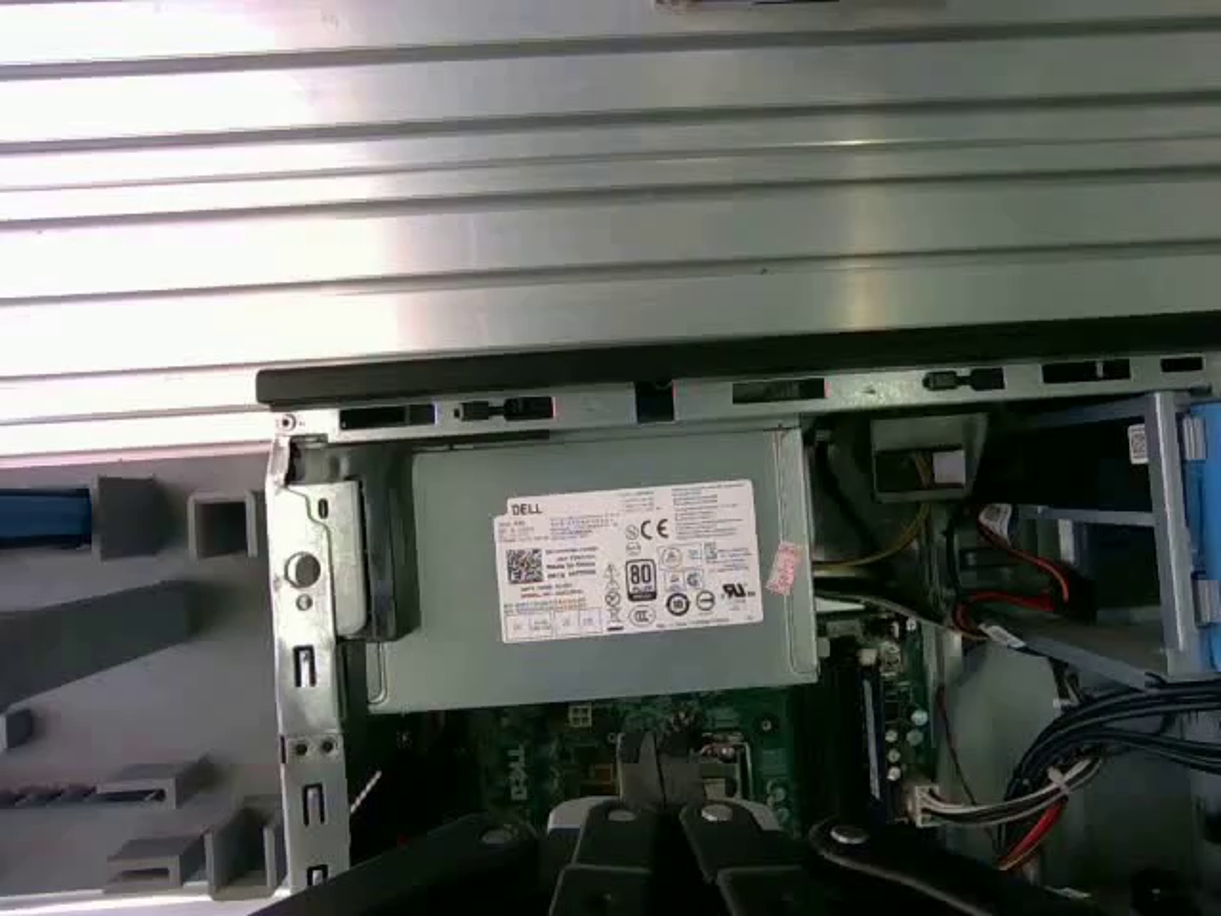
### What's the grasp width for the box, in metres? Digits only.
0.077

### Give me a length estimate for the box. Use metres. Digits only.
0.114

